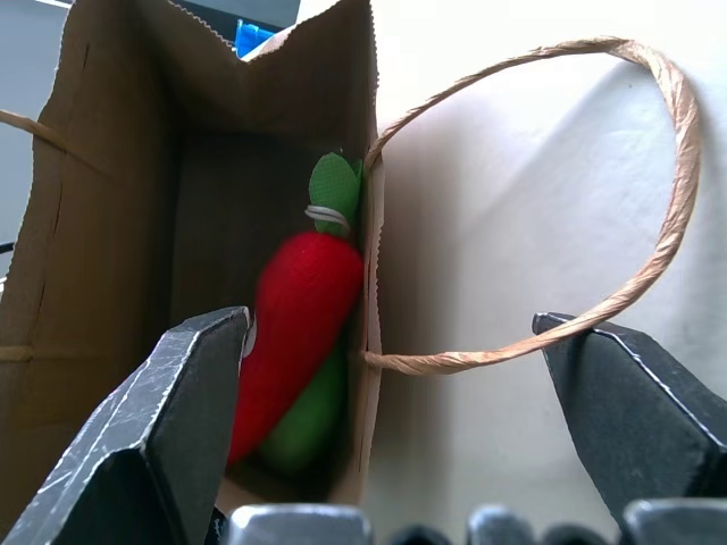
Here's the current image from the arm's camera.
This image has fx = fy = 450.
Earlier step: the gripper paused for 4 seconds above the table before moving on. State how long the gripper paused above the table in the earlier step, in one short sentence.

The gripper paused for 4 seconds.

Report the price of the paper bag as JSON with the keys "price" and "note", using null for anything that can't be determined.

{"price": null, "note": "The price can't be told from the photo."}

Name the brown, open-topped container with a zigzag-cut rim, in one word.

Bag

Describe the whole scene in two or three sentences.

An open brown paper bag with twisted handles stands on a pale surface, with a red chili-shaped soft toy and a green item inside. One handle loops out to the right of the bag. Two dark, worn gripper jaws reach in from the bottom of the view.

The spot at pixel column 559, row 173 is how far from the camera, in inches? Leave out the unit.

5.3

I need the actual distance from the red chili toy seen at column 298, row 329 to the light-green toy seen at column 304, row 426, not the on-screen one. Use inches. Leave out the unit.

1.7

